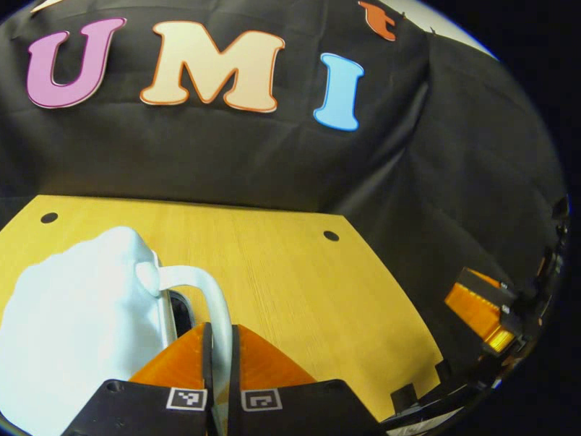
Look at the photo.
est. distance the surface at (105, 134) to the surface at (329, 353): 0.753 metres.
more distant of the surface at (194, 304) / the surface at (144, 191): The surface at (144, 191).
distance camera to the surface at (329, 353): 0.354 metres.
